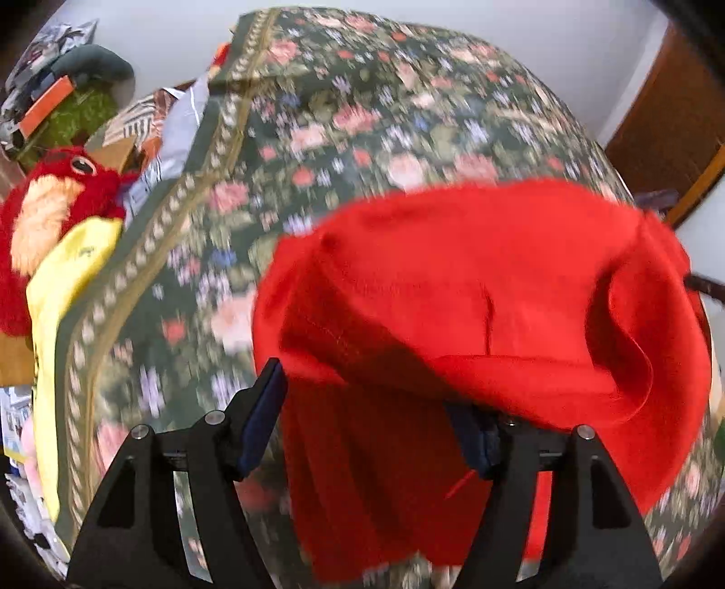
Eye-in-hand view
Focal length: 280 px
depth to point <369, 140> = 26.3 centimetres.
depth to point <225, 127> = 27.1 centimetres.
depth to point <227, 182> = 27.6 centimetres.
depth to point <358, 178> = 25.7 centimetres.
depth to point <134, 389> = 12.3 centimetres.
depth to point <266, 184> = 27.3 centimetres.
